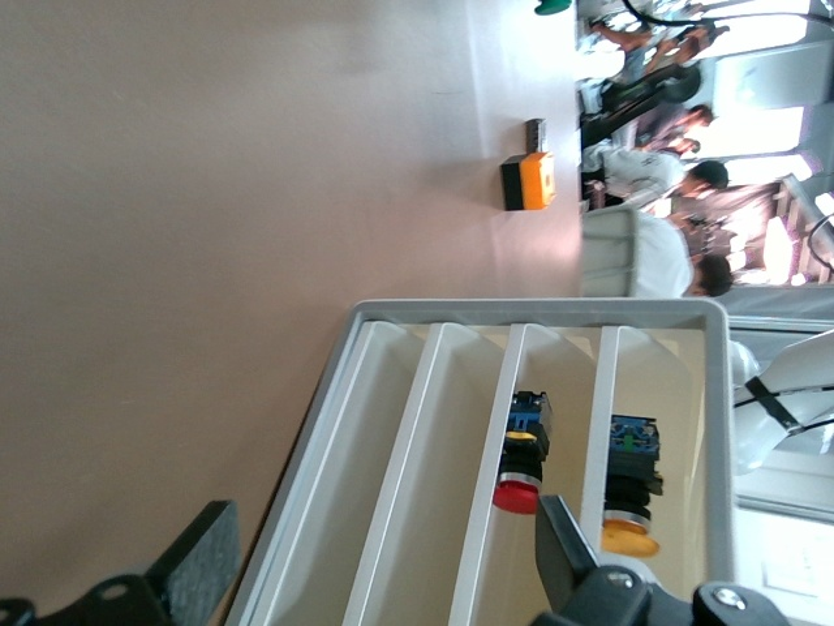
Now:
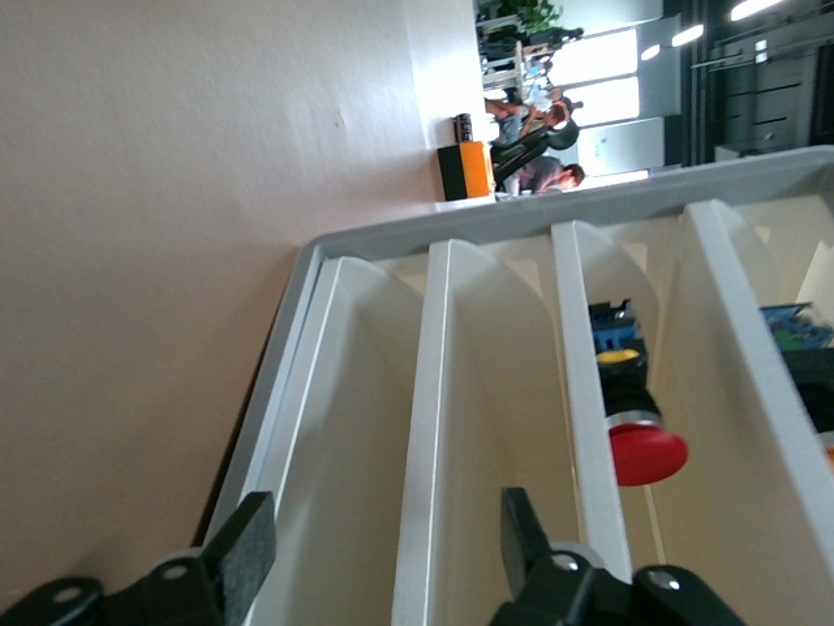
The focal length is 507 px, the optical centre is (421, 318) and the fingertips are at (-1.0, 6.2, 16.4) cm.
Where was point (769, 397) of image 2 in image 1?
[588, 483]
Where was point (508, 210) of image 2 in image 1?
[484, 309]
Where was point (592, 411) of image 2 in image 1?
[491, 470]
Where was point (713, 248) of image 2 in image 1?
[602, 367]
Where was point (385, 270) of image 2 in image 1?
[405, 330]
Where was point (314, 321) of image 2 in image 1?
[351, 366]
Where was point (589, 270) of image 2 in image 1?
[535, 356]
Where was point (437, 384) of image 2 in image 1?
[410, 433]
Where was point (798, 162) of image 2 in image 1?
[683, 310]
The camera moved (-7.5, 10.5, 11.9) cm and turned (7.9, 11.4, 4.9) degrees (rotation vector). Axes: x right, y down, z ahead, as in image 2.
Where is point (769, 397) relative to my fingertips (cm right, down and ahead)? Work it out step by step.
Match in image 1: (588, 483)
Lens distortion: small
Without the rotation = (588, 483) rotated by (-7.9, -11.4, -4.9) degrees = (504, 543)
Disparity in x = 504 - 769 = -265 px
Pixels from centre = 504 - 421 = 83 px
Depth = (focal length · move right - pixels from centre · move ahead) / disparity = (507 · (-7.5) - 83 · 11.9) / (-265) = (-3802.5 - 987.7) / (-265) = -4790.2 / (-265) = 18.1 cm
Right of the camera ≈ 12.6 cm
Down from the camera ≈ 2.8 cm
Offset = (right, down, depth) - fingertips = (12.6, 2.8, 18.1) - (-1.0, 6.2, 16.4) = (13.6, -3.4, 1.7) cm
Is that point where the fingertips would close? no
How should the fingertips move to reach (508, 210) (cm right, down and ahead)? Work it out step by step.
Match in image 1: (484, 309)
Lens distortion: small
Without the rotation = (484, 309) rotated by (-7.9, -11.4, -4.9) degrees = (385, 378)
Disparity in y = 378 - 210 = 168 px
Pixels from centre = 378 - 318 = 60 px
Depth = (focal length · move down - pixels from centre · move ahead) / disparity = (507 · 10.5 - 60 · 11.9) / 168 = (5323.5 - 714) / 168 = 4609.5 / 168 = 27.4 cm
Right of the camera = (x - centre x) · depth / focal length = (508 - 421) · 27.4 / 507 = 4.7 cm
Down from the camera = (y - centre y) · depth / focal length = (210 - 318) · 27.4 / 507 = -5.8 cm
Offset = (right, down, depth) - fingertips = (4.7, -5.8, 27.4) - (-1.0, 6.2, 16.4) = (5.7, -12.0, 11.0) cm
Is that point where the fingertips would close? no
